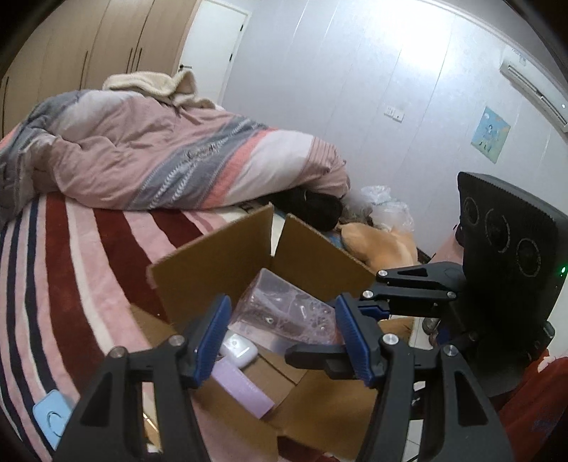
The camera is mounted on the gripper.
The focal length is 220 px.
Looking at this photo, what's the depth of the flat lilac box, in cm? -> 20.3 centimetres
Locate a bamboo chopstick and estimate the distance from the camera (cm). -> I don't see the bamboo chopstick anywhere in the frame.
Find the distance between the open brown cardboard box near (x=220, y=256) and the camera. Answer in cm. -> 19.8 centimetres
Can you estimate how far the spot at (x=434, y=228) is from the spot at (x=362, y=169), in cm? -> 85.3 centimetres
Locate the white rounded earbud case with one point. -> (x=238, y=349)
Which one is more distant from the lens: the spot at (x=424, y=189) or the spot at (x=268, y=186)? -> the spot at (x=424, y=189)
